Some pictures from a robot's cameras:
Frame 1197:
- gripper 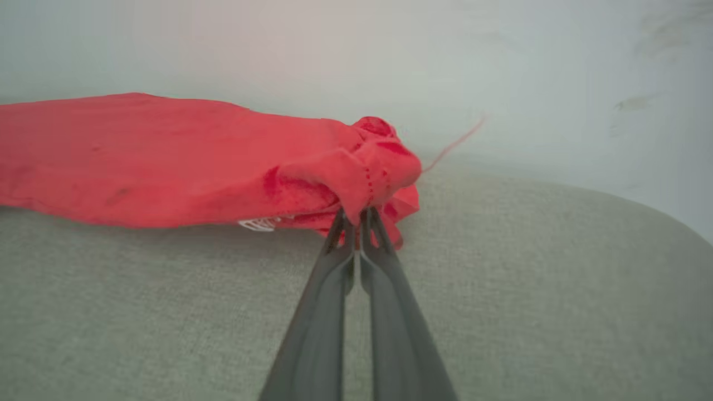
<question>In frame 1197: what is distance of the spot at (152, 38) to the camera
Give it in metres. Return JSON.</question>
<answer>{"result_m": 0.386}</answer>
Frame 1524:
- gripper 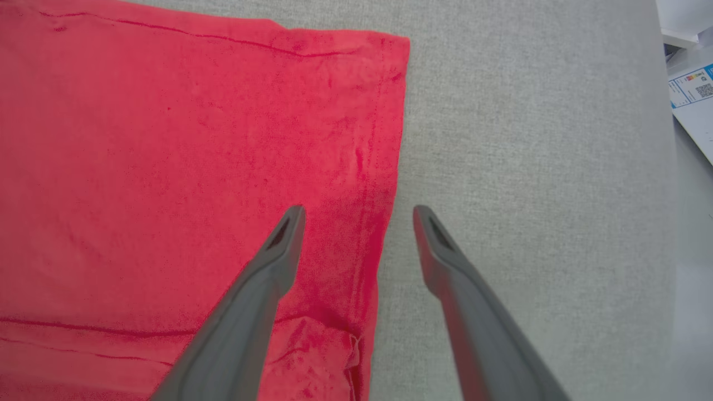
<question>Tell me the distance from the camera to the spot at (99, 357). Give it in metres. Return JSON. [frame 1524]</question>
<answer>{"result_m": 0.154}</answer>
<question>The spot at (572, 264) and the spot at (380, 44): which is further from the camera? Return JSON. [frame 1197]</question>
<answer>{"result": "spot at (380, 44)"}</answer>
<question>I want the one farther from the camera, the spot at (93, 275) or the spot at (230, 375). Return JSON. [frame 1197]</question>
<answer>{"result": "spot at (93, 275)"}</answer>
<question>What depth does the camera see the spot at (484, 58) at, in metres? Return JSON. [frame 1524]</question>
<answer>{"result_m": 0.187}</answer>
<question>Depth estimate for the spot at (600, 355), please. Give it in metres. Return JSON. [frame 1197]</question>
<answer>{"result_m": 0.158}</answer>
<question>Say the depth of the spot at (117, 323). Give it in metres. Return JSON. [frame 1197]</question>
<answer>{"result_m": 0.142}</answer>
